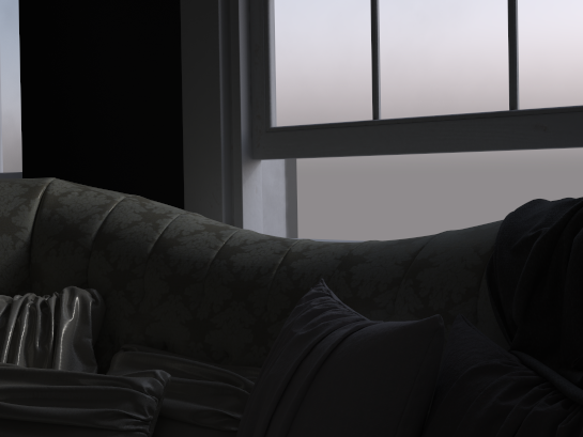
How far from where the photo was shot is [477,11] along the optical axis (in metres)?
2.62

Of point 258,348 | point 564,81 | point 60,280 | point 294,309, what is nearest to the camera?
point 294,309

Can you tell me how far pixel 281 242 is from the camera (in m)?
2.46

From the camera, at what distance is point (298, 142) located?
9.81 ft

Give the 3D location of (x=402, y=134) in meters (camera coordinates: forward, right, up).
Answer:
(2.75, 0.32, 0.24)

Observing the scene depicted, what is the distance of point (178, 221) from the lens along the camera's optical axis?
2.64 m

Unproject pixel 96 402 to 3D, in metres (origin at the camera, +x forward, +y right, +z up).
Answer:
(2.09, -0.43, -0.41)

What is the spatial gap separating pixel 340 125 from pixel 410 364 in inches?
53.9

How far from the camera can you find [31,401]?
2.12 metres

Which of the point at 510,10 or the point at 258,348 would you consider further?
the point at 510,10

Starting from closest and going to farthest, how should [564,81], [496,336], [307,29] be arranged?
[496,336], [564,81], [307,29]

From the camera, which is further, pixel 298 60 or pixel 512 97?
pixel 298 60

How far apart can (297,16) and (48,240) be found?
1056 millimetres

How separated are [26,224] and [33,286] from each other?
18 centimetres

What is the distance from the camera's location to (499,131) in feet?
8.44

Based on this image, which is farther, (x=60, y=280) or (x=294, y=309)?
(x=60, y=280)

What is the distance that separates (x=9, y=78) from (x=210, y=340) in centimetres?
277

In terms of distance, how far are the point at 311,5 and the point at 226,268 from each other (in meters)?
0.99

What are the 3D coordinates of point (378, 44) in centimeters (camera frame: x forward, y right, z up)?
(282, 25, 51)

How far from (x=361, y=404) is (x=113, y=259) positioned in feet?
3.76

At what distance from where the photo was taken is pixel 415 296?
2.02 meters

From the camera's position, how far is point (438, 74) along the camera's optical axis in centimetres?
271

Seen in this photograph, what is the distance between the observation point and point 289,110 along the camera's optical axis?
304 centimetres
